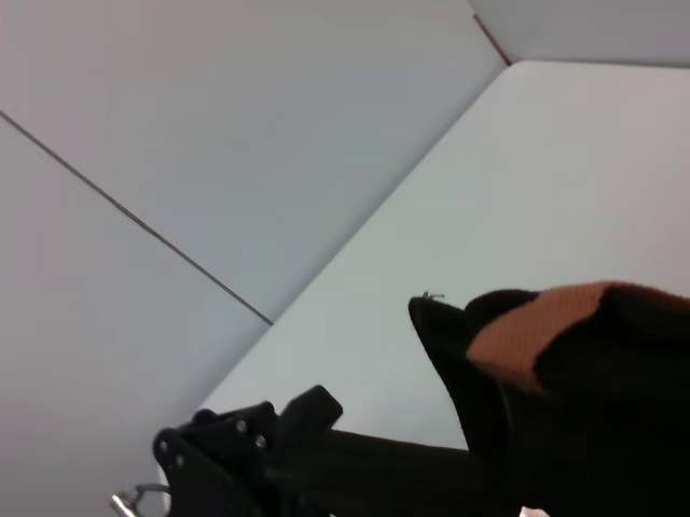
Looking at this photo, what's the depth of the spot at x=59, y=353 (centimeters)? 65.7 cm.
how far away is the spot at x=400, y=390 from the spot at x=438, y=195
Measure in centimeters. 23.1 cm.
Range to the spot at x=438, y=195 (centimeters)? 66.3 cm.
